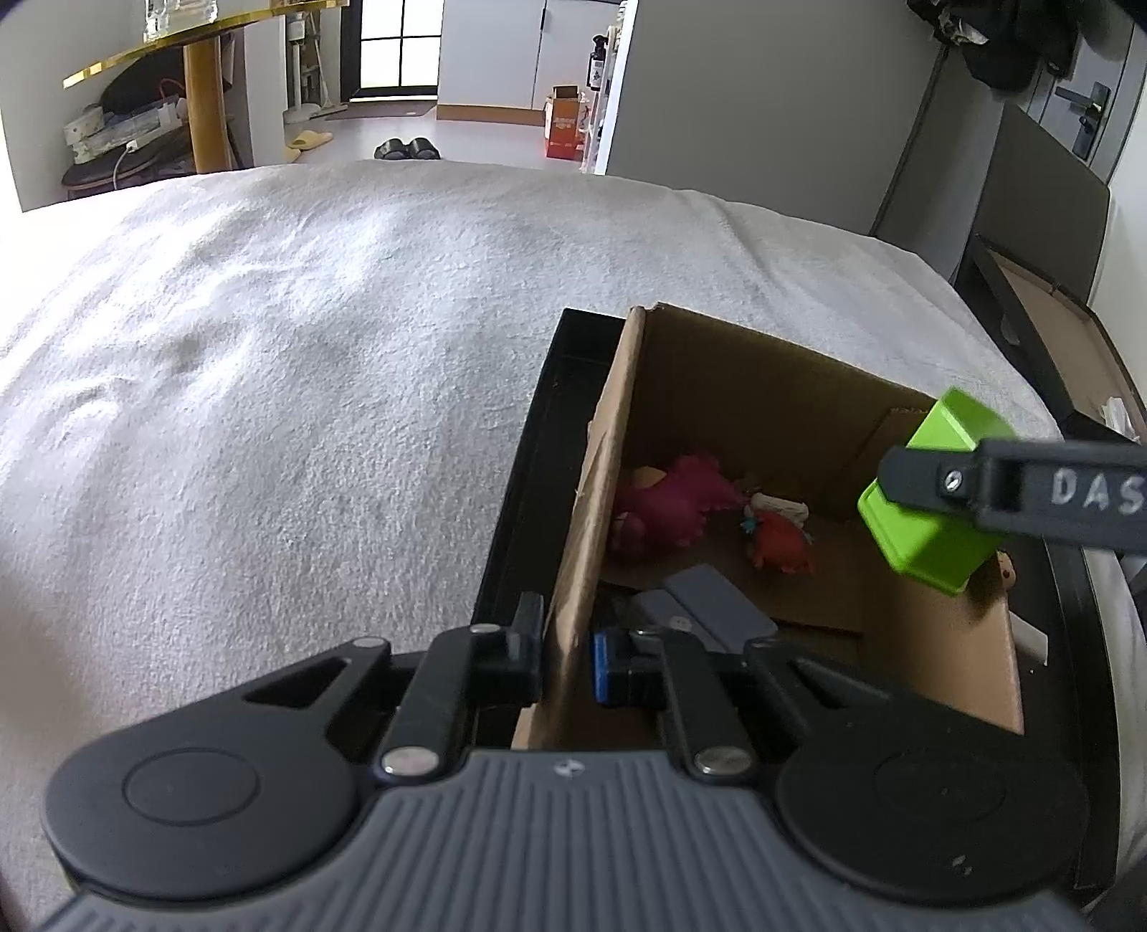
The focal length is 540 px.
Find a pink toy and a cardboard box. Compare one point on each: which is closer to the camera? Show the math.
Pink toy: pixel (659, 509), depth ≈ 21.5 cm
Cardboard box: pixel (563, 108), depth ≈ 177.1 cm
Compare the depths: 21.5 < 177.1
Answer: pink toy
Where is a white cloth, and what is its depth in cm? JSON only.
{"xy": [269, 383], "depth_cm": 29.3}
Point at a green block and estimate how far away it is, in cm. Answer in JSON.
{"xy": [938, 551], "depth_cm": 13.9}
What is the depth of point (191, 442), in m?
0.256
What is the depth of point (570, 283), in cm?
42.0
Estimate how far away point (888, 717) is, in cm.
6.1
